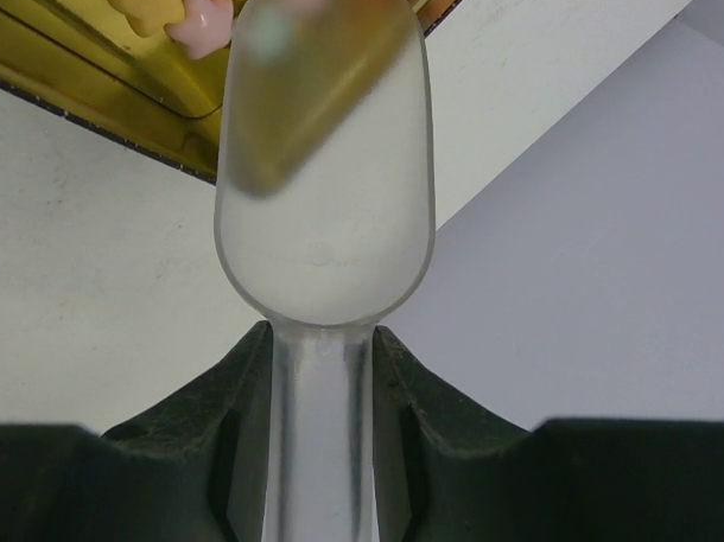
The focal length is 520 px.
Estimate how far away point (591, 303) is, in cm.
49.9
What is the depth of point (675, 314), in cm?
47.4
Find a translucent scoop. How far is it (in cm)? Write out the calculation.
Location: (323, 216)
Endpoints: (220, 257), (430, 257)
Apparent size = 430 - 220 = 210 px
Actual size: about 5.3 cm
Depth = focal length * actual size / apparent size = 520 * 5.3 / 210 = 13.1 cm
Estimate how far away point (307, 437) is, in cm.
12.1
